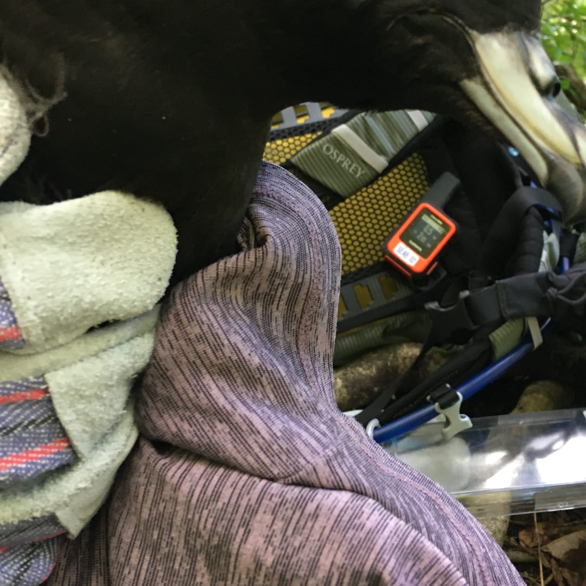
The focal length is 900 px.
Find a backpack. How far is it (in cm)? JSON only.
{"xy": [468, 262], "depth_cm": 86.9}
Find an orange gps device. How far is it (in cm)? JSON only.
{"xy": [420, 240], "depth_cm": 84.7}
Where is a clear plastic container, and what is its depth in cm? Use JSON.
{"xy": [563, 459], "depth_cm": 74.8}
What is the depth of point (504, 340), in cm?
79.9
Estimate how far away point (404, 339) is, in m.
0.873
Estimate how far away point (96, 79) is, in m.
0.430
